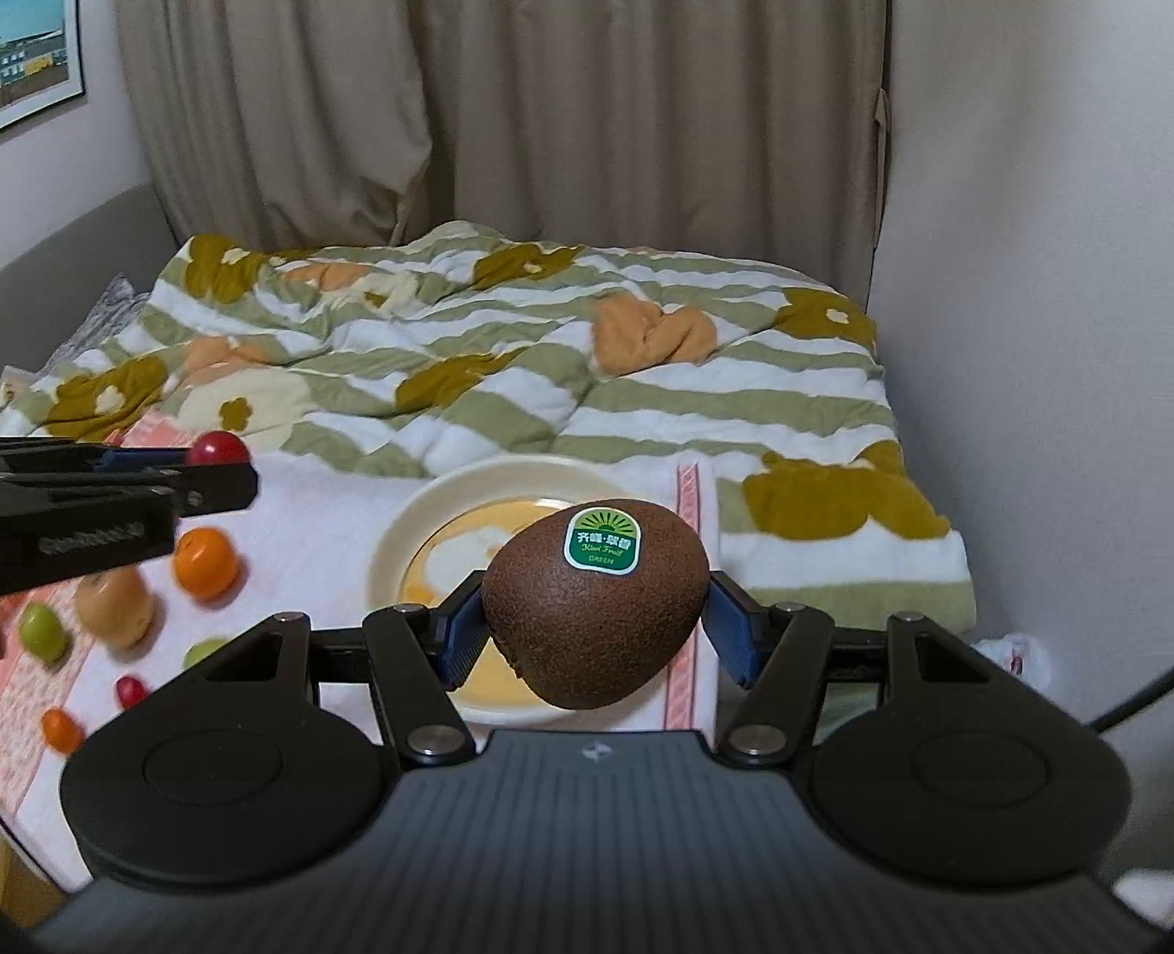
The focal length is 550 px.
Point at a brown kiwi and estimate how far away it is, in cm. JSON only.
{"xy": [595, 624], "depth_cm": 11.3}
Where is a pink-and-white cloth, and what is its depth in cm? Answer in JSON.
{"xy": [331, 514], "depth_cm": 40.6}
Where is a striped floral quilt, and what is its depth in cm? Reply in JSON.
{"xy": [514, 368], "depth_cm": 80.3}
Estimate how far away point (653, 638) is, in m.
0.117
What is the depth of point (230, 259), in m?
1.022
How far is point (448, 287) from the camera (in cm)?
111.2
